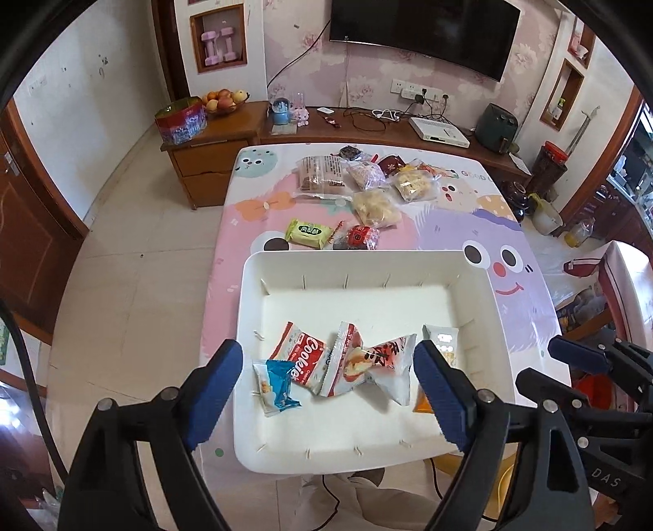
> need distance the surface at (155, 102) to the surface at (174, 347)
2.668 metres.
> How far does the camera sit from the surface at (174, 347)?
0.936 metres.
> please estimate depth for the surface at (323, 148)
0.548 metres.
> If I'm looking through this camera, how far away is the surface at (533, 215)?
1.411 metres.
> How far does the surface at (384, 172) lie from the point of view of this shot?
0.488 metres.
